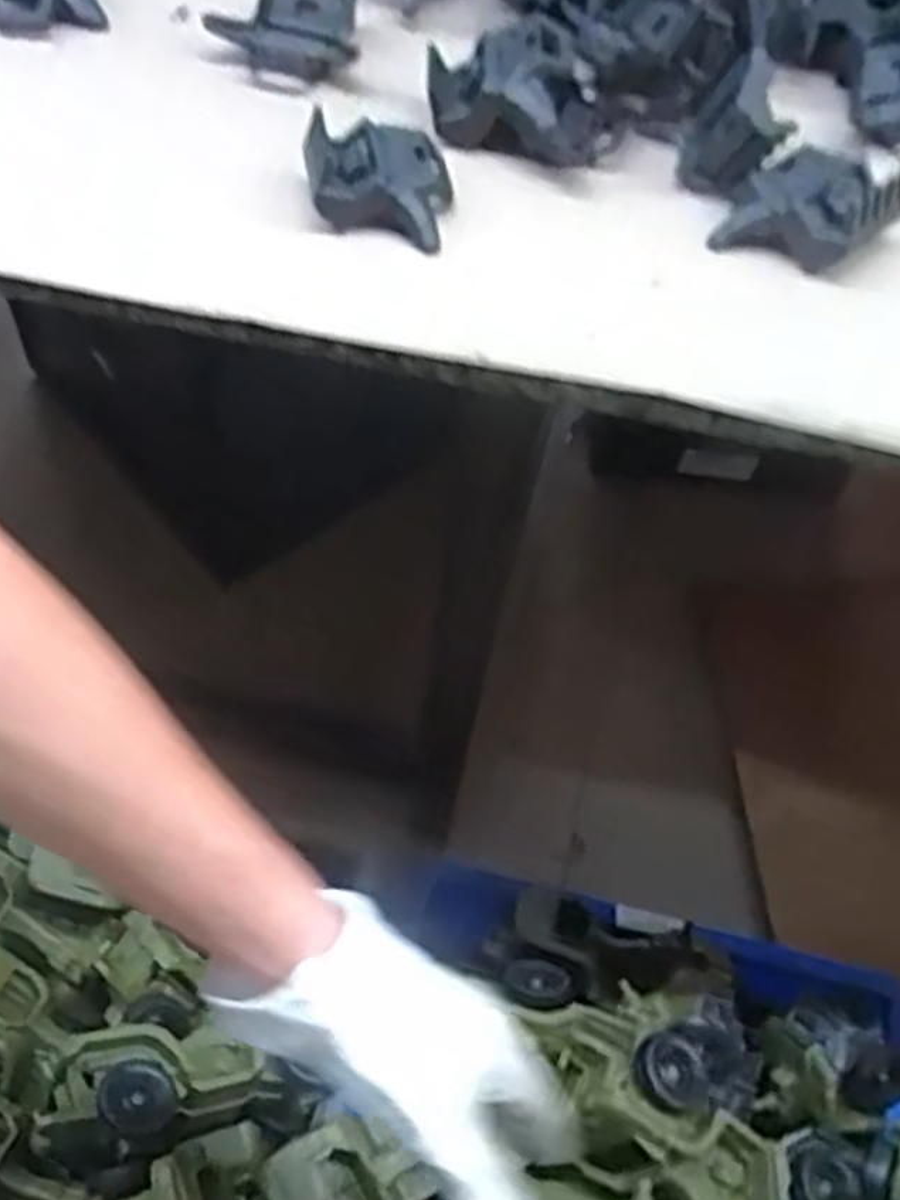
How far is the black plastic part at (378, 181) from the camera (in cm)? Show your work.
Endpoints: (303, 162), (453, 199)
Actual size: about 5.9 cm
Size in pixels = sqrt((453 - 303)^2 + (199 - 162)^2) = 154 px
Focal length: about 1110 px
Depth = focal length * actual size / size in pixels = 1110 * 5.9 / 154 = 42.5 cm
